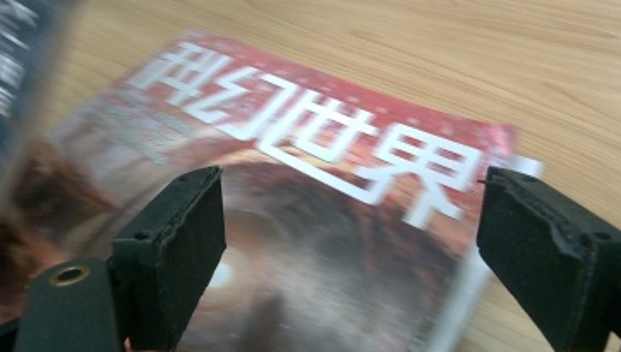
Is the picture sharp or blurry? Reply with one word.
Blurry
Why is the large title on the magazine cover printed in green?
It isn't green; it's white.
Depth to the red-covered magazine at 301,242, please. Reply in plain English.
From the lens, the red-covered magazine at 301,242 is about 12.7 centimetres away.
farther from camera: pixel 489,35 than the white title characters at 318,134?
Yes.
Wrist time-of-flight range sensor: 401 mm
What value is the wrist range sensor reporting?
401 mm
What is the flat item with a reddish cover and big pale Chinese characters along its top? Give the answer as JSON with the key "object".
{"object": "magazine"}
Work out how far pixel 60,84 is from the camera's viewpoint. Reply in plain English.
The image puts pixel 60,84 at a depth of 23.9 centimetres.
